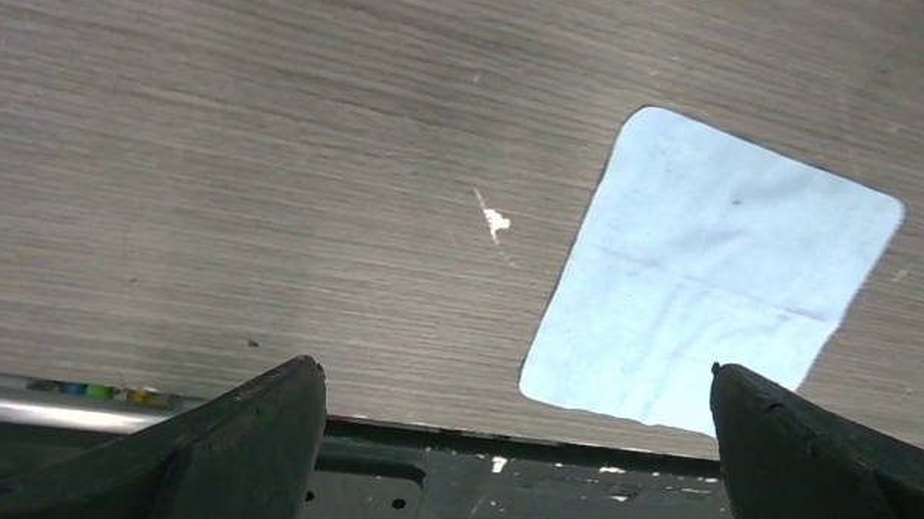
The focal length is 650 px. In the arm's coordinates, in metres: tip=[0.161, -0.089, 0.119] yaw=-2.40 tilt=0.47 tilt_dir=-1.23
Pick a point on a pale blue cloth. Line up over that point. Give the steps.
Pale blue cloth: at (733, 240)
Going straight down, the gripper lands at: (462, 219)
Error right in the image ~ 0.113 m
Error up in the image ~ -0.016 m
Image right, in the arm's axes = (cos(yaw), sin(yaw)) = (cos(-2.40), sin(-2.40)) = (-0.737, -0.675)
Image up, in the arm's axes = (-sin(yaw), cos(yaw)) = (0.675, -0.737)
Move = error right * image right + error up * image up = 0.113 * (-0.737, -0.675) + (-0.016) * (0.675, -0.737) = (-0.094, -0.064) m
New position = tip + move = (0.161, -0.089) + (-0.094, -0.064) = (0.067, -0.153) m
Length of the move = sqrt((-0.094)**2 + (-0.064)**2) = 0.114 m
Lined up already (within 0.02 m)? 0.114 >= 0.02, so no
